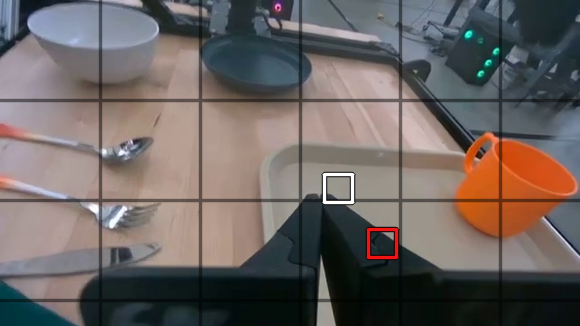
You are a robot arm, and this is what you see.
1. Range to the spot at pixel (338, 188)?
Somewhere near 363 mm.
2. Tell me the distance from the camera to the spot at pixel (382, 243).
Roughly 69 mm.
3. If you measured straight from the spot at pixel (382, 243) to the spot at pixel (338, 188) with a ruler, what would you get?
Around 297 mm, point to point.
